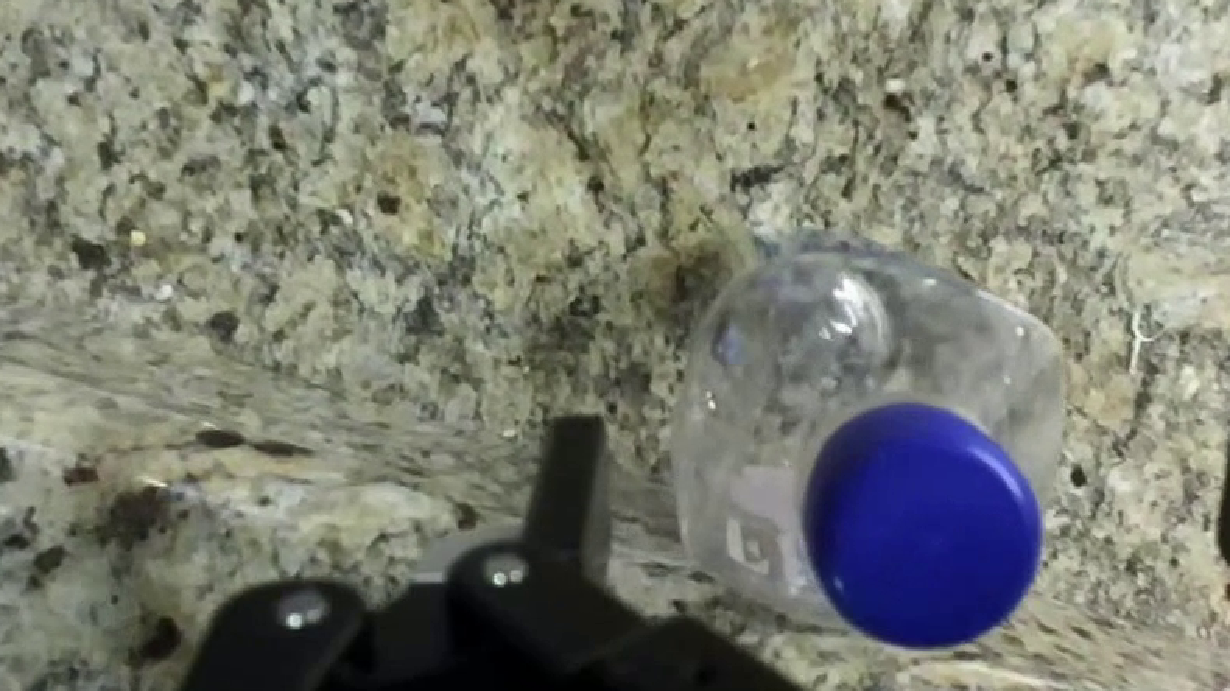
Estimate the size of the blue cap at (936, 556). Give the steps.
Real size ≈ 3.3 cm
Endpoints: (864, 411), (976, 636)
Apparent size = sqrt((976 - 864)^2 + (636 - 411)^2) = 251 px
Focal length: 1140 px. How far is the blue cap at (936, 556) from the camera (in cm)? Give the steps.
Distance = focal length * real size / apparent size = 1140 * 3.3 / 251 = 15.0 cm
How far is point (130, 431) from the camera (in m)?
0.214
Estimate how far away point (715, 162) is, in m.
0.314
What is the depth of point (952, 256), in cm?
31.8
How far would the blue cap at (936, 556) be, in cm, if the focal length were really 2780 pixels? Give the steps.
Distance = focal length * real size / apparent size = 2780 * 3.3 / 251 = 36.5 cm
